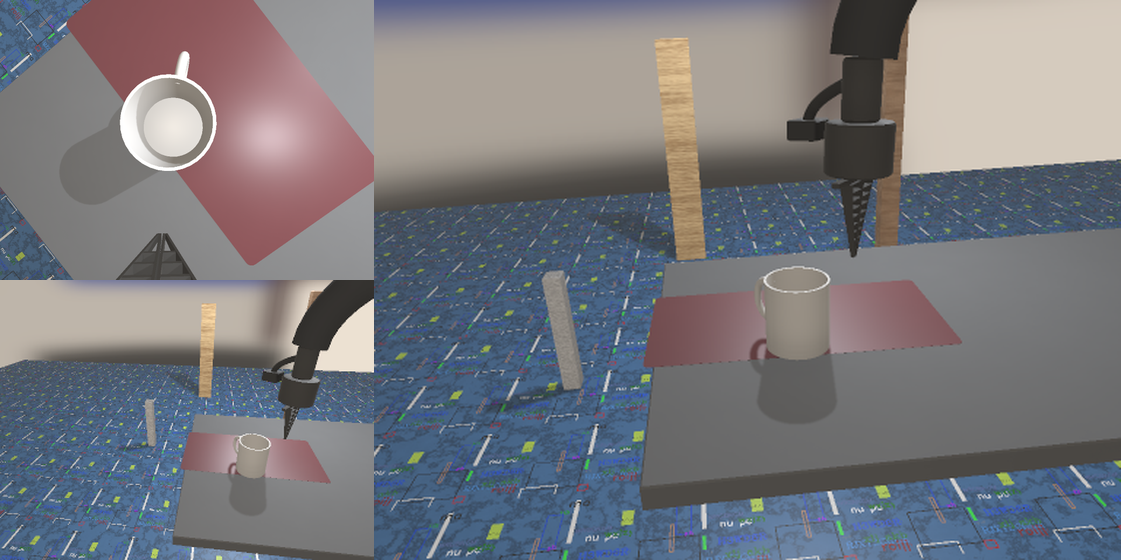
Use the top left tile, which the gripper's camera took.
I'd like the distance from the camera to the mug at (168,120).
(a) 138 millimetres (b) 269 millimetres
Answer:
(b)
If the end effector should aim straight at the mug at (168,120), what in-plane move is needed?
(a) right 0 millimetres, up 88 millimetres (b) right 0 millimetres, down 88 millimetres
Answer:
(a)
